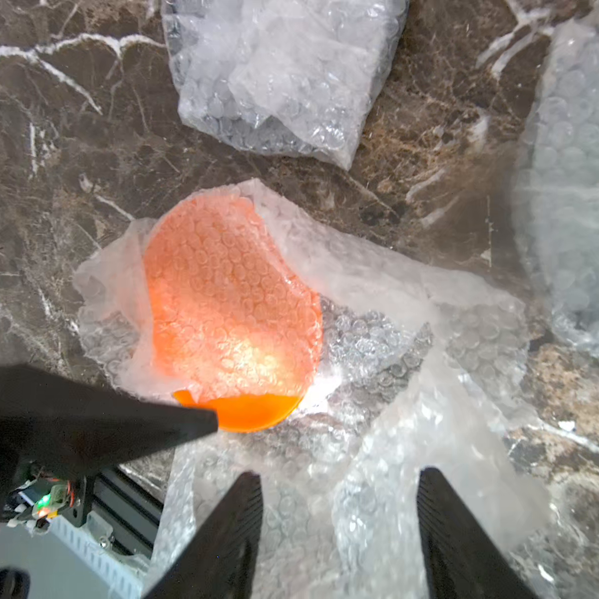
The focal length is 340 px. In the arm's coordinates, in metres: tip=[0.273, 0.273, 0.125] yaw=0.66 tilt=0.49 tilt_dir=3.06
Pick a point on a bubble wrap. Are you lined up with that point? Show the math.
Bubble wrap: pixel (278, 67)
Where the gripper would land: (410, 361)
Gap right in the image ≈ -0.067 m
Gap up in the image ≈ 0.149 m
Image right, in the arm's axes = (cos(yaw), sin(yaw)) = (cos(0.66), sin(0.66)) = (0.790, 0.613)
Image up, in the arm's axes = (-sin(yaw), cos(yaw)) = (-0.613, 0.790)
Move = gap right × image right + gap up × image up = -0.067 × (0.790, 0.613) + 0.149 × (-0.613, 0.790) = (-0.144, 0.077) m
New position = tip + move = (0.273, 0.273) + (-0.144, 0.077) = (0.129, 0.350) m
Length of the move = √((-0.144)² + 0.077²) = 0.163 m
Lined up (within 0.02 m)? 0.163 ≥ 0.02, so no
